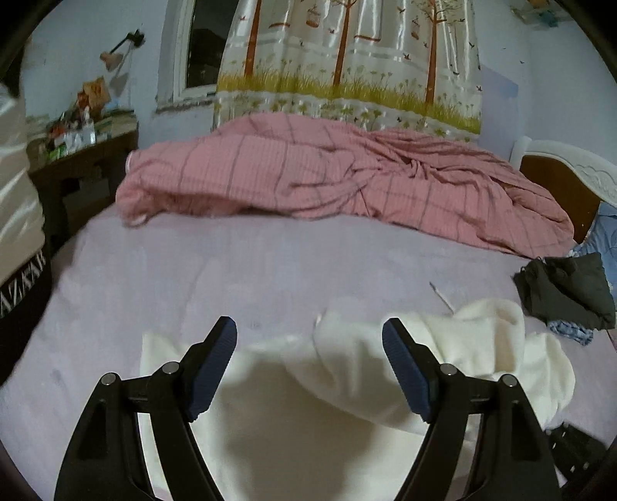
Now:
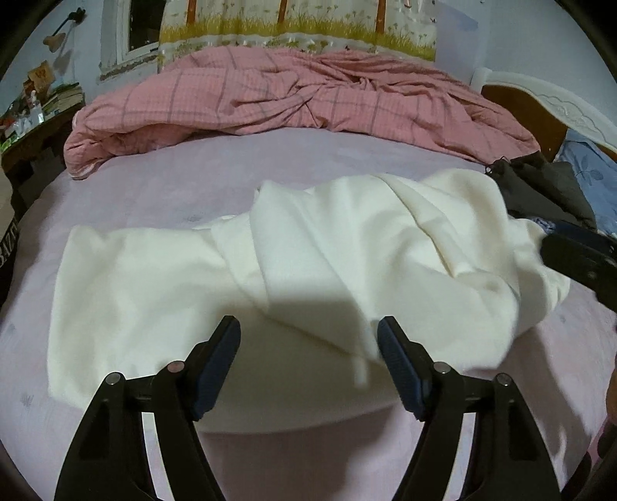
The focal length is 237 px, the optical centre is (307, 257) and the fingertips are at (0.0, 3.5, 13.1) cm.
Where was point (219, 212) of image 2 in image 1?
[280, 324]
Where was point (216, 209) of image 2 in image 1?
[277, 319]
